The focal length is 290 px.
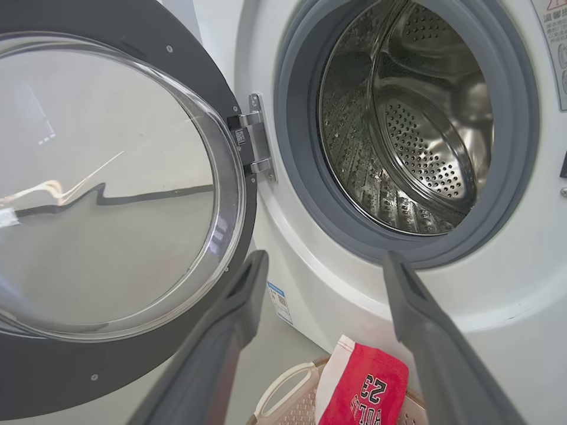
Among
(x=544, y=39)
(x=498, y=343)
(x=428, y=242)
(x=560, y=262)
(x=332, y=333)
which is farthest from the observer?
(x=332, y=333)

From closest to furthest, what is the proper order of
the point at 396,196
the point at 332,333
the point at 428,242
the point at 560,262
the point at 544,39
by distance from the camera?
1. the point at 544,39
2. the point at 560,262
3. the point at 428,242
4. the point at 332,333
5. the point at 396,196

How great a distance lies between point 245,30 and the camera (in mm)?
368

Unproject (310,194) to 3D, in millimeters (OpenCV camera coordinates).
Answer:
(40, -27, 425)

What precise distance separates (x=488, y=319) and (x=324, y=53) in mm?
356

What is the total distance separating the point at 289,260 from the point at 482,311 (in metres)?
0.310

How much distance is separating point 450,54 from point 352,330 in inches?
19.02

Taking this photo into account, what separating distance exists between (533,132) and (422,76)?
14.70 inches

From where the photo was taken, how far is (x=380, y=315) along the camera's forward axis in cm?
38.2

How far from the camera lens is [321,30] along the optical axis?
31.5 centimetres

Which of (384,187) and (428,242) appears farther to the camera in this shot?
(384,187)

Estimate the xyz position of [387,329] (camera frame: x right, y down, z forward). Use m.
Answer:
(0.141, 0.159, 0.380)

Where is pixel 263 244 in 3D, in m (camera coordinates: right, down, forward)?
(-0.038, 0.061, 0.569)

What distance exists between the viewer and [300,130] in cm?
41.7

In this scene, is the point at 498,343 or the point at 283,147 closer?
the point at 498,343

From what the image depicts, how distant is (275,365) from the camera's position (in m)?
0.587

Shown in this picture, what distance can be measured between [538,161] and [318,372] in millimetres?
385

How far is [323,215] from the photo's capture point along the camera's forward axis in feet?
1.380

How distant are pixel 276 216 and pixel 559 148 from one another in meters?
0.381

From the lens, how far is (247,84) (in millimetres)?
427

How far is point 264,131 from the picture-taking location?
439 mm

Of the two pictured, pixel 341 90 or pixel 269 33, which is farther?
pixel 341 90

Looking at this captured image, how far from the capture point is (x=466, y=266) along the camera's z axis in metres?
0.274
